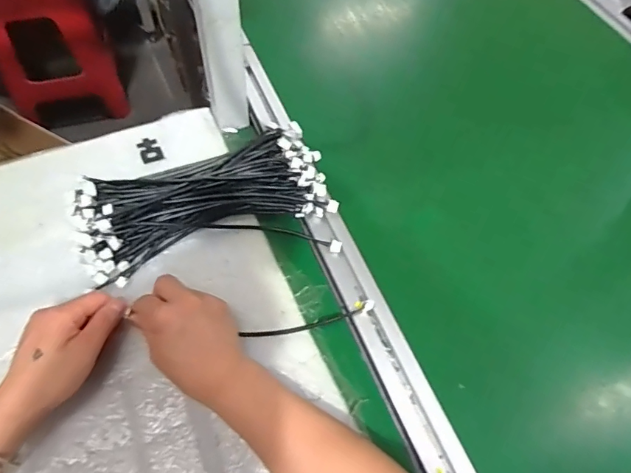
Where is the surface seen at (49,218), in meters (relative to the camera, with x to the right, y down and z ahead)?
(-0.285, -0.019, 0.477)

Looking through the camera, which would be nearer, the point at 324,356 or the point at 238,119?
the point at 324,356

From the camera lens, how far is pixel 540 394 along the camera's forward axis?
20.88 inches

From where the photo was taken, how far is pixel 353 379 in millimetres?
427

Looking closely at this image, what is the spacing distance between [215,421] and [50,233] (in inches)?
10.47

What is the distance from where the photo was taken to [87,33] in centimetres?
145.1

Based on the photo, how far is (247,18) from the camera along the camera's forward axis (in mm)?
1562

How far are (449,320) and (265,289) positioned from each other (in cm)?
27.9

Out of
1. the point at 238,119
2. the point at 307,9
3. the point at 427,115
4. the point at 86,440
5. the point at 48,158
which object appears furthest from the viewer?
the point at 307,9

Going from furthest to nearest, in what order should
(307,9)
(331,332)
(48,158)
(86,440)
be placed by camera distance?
(307,9) → (48,158) → (331,332) → (86,440)

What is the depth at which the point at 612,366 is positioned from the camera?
19.85 inches

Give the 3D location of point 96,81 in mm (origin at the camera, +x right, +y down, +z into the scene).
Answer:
(-764, -540, 1551)

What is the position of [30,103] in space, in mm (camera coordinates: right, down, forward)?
(-928, -434, 1452)

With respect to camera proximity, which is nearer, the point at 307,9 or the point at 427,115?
the point at 427,115

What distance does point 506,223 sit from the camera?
587 mm

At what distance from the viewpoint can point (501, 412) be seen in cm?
54.2

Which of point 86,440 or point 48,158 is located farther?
point 48,158

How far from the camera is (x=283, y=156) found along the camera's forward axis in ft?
1.69

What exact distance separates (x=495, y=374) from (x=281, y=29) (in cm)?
145.4

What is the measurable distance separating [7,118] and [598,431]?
4.074 feet

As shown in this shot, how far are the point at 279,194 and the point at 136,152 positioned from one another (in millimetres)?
187

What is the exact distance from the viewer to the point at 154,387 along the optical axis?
1.311 feet

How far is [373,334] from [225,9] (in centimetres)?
36.4
